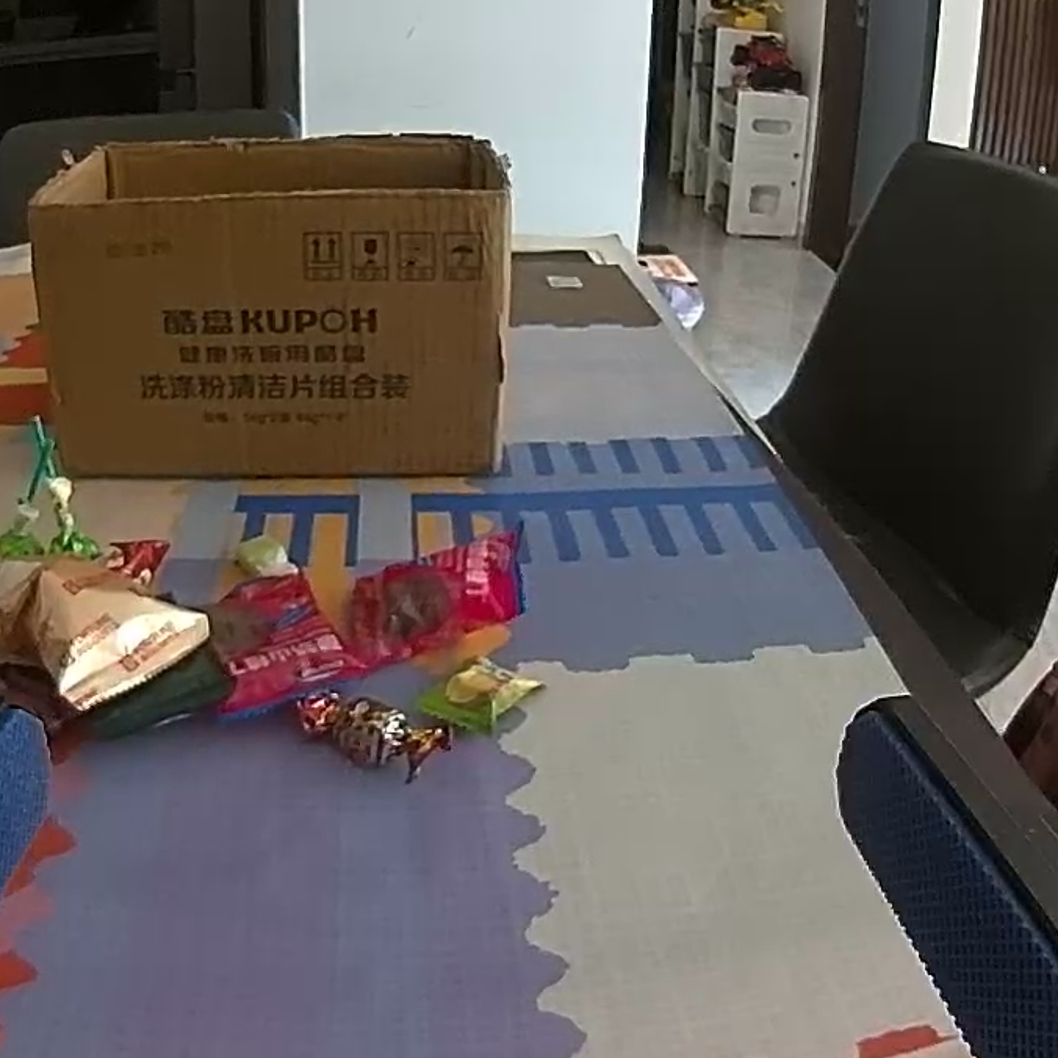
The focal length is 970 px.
the brown cardboard box near x=243, y=309 width	9.0 inches
depth reading for the packet near x=417, y=606	14.5 inches
